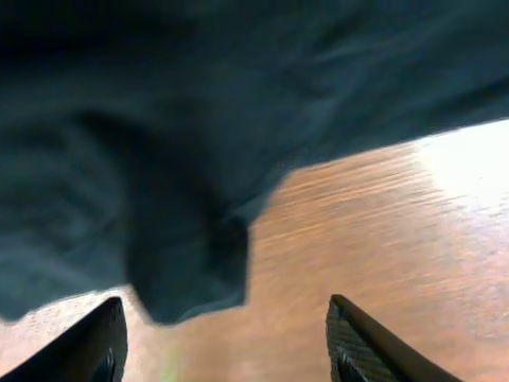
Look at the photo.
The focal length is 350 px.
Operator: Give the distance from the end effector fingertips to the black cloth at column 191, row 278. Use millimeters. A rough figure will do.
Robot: 40
